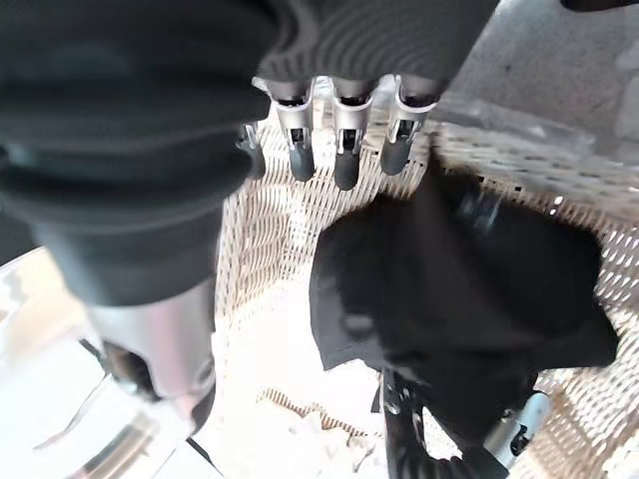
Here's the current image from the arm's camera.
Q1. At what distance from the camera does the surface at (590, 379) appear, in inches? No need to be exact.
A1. 10 inches

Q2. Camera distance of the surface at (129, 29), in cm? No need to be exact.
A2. 4 centimeters

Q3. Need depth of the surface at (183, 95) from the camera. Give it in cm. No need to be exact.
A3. 5 centimeters

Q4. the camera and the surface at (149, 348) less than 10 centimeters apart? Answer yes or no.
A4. yes

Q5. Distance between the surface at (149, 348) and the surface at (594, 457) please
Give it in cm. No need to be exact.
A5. 35 centimeters

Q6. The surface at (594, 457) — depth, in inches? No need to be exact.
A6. 10 inches

